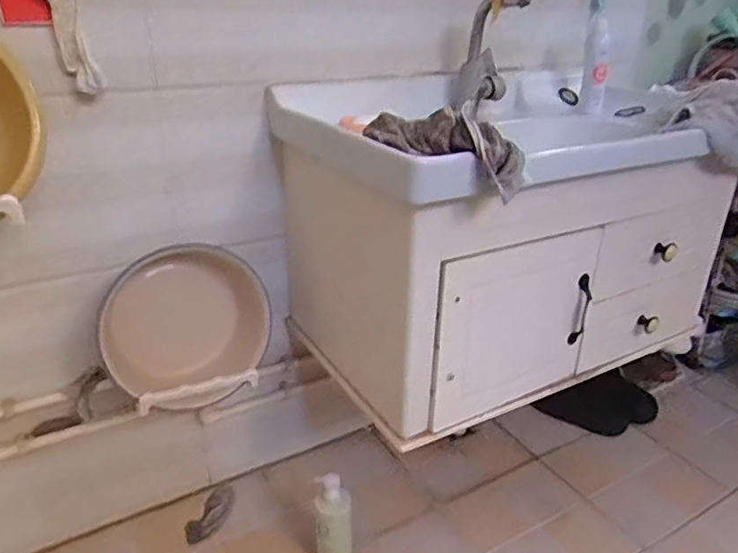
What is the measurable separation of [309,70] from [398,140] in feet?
1.280

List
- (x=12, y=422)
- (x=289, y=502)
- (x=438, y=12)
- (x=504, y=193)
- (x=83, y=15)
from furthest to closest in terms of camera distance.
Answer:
(x=289, y=502)
(x=438, y=12)
(x=12, y=422)
(x=83, y=15)
(x=504, y=193)

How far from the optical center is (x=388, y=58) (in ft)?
3.748

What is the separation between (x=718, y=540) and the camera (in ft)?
4.061

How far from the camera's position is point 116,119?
927 mm

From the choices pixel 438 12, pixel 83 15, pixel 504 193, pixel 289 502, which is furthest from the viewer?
pixel 289 502

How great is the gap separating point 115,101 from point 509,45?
836 millimetres

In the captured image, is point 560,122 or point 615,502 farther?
point 615,502

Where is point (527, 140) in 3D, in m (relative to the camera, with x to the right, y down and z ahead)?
(0.352, -0.303, 1.293)

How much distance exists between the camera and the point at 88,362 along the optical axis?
1.074 metres

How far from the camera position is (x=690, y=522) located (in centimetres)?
125.8

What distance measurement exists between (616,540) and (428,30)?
1.174 meters

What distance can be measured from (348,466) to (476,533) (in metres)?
0.324

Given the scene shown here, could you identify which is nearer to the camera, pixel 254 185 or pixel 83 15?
pixel 83 15

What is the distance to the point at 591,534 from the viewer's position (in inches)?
51.51

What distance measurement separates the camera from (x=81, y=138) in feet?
3.003

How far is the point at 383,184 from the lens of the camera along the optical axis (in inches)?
31.24

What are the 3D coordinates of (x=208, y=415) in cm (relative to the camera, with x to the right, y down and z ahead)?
(-34.1, 29.5, 122.8)

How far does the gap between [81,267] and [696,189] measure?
110.4 centimetres

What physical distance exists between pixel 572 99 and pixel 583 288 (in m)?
0.520

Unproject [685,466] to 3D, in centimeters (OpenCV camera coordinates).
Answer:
(77.9, 46.8, 144.3)

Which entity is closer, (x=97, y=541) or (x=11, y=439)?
(x=11, y=439)

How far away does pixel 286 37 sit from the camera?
3.394 feet
